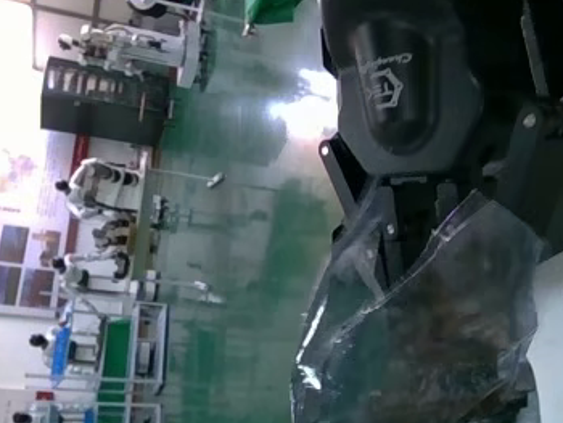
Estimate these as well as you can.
Distance (the packaging at (431, 381), point (95, 76)): 764.2 centimetres
real distance point (5, 108) to point (483, 15): 830.9 centimetres
the packaging at (431, 381) depth from viewpoint: 17.6 centimetres
